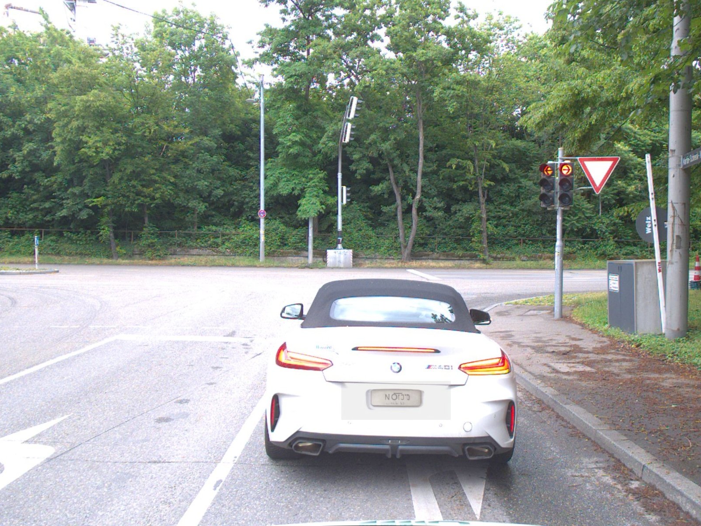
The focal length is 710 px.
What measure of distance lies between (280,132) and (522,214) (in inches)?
578

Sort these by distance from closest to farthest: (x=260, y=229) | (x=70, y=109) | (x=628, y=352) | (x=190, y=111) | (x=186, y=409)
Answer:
(x=186, y=409), (x=628, y=352), (x=70, y=109), (x=190, y=111), (x=260, y=229)

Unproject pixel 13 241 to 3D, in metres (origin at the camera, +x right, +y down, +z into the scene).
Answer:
(-19.19, -1.17, 41.08)

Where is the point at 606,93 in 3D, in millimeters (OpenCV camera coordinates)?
(5896, -3723, 16073)

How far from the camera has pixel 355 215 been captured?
4107 centimetres

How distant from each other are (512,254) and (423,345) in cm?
3735

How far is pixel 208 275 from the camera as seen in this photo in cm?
3180

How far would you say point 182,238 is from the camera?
41696mm

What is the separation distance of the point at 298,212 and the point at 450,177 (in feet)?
31.5

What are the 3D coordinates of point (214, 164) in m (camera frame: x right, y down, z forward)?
(-7.69, -5.31, 40.29)

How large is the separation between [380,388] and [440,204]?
118 ft

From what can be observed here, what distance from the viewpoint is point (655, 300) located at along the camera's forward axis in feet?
38.9

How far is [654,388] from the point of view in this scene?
303 inches

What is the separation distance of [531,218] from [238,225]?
58.4 feet

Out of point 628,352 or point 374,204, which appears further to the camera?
point 374,204

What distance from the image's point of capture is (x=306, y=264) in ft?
128

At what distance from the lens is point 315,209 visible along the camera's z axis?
39053mm

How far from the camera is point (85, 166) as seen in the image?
38.4 meters

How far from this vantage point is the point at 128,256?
4055 centimetres

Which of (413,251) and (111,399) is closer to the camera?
(111,399)

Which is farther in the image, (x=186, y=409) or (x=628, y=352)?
(x=628, y=352)

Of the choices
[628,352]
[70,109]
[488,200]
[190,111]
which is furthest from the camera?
[488,200]

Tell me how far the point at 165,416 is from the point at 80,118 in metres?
34.0
